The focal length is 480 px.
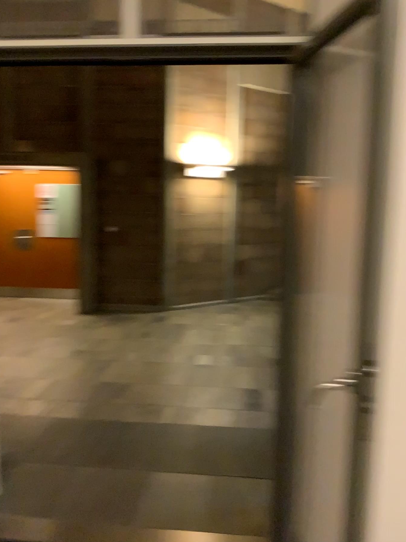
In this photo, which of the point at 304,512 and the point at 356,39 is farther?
the point at 304,512

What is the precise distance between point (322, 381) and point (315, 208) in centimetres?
69

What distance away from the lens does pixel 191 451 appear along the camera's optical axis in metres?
2.99

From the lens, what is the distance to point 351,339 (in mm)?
1680

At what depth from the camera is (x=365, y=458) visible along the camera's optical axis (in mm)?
1462

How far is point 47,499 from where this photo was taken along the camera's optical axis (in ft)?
8.14

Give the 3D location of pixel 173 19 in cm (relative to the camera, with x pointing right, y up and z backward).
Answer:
(-12, 103, -196)

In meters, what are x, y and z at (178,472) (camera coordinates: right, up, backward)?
(-0.14, -1.15, -2.76)

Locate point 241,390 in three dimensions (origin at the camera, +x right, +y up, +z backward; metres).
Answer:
(0.32, -0.99, -4.00)

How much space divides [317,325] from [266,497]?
114 centimetres

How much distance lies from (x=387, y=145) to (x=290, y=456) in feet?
4.86

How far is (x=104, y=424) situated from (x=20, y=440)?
541 millimetres

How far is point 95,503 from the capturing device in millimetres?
2454

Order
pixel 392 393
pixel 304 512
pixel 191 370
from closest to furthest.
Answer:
pixel 392 393, pixel 304 512, pixel 191 370

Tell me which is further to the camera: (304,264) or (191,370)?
(191,370)

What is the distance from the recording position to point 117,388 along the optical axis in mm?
4056

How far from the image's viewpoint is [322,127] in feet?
6.11

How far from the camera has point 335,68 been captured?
180cm

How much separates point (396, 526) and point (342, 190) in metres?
1.17

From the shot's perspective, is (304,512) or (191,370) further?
(191,370)

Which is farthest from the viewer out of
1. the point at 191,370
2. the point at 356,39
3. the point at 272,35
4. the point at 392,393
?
the point at 191,370

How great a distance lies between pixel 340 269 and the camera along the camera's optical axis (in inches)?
73.1

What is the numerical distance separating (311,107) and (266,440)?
2143mm
